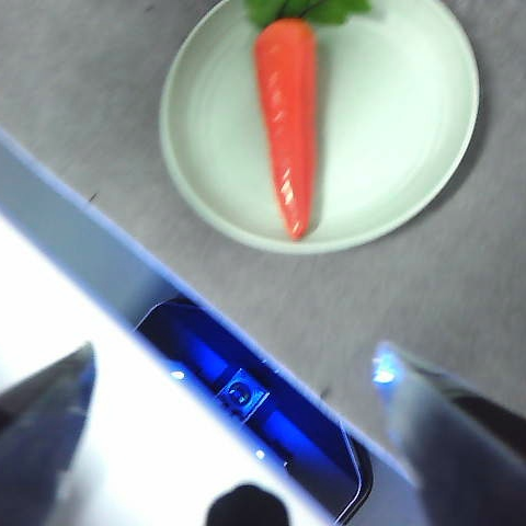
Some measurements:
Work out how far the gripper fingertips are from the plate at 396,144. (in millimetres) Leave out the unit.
235
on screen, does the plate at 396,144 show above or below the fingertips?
above
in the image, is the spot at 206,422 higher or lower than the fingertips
lower
